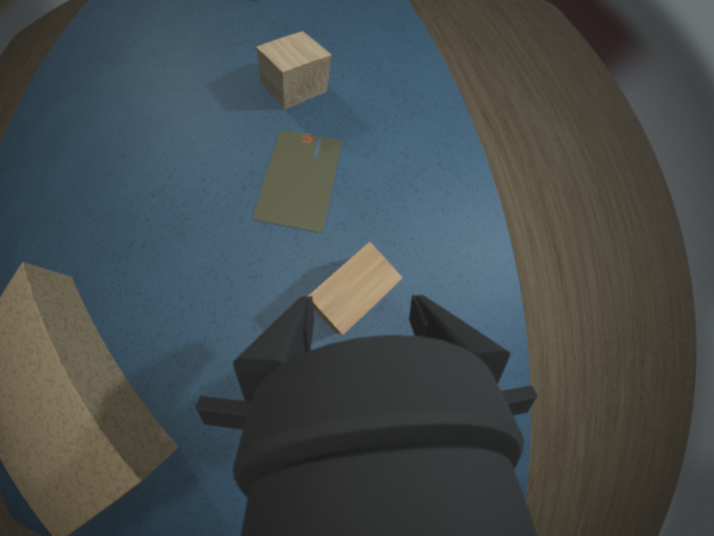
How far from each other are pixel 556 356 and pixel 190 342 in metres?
1.687

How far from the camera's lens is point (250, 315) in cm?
19.3

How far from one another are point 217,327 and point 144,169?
156 mm

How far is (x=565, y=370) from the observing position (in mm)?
1278

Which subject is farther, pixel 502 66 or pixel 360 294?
pixel 502 66

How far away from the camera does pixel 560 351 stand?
129.2 cm

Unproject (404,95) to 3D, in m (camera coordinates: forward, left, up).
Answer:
(0.259, -0.050, 0.174)

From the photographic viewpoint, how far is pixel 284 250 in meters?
0.206

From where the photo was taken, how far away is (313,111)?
9.29 inches

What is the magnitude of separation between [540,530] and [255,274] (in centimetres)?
226.5

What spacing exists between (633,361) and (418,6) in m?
3.302

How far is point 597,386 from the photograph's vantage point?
1309 mm

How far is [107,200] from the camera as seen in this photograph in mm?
186

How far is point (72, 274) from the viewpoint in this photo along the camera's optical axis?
167 mm

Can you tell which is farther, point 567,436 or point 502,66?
point 502,66

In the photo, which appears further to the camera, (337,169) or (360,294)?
(337,169)

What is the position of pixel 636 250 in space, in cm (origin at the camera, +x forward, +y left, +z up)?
(164.0, -232.1, 15.9)
